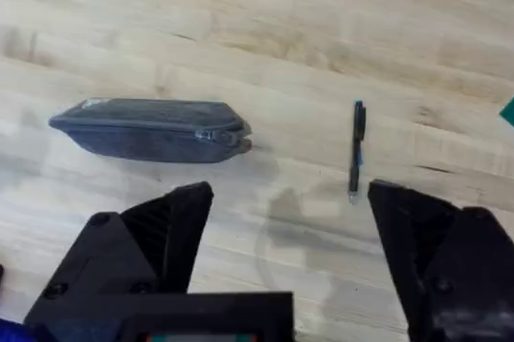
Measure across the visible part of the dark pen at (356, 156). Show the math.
Physical size ≈ 14.4 cm
Edge pixels: (353, 203), (361, 101)
Apparent size = √((361 - 353)² + (203 - 101)²) = 102 px
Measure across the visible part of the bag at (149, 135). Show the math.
Physical size ≈ 7.8 cm
Edge pixels: (149, 160), (151, 100)
Apparent size = √((151 - 149)² + (160 - 100)²) = 60 px
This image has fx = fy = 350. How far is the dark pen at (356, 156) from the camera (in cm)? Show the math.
Distance = focal length · physical size / apparent size = 350 · 14.4 / 102 = 49.4 cm
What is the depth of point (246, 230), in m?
0.48
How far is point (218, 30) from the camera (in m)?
0.50
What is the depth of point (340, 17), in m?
0.50
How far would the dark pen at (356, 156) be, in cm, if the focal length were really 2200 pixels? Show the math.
Distance = focal length · physical size / apparent size = 2200 · 14.4 / 102 = 310.6 cm
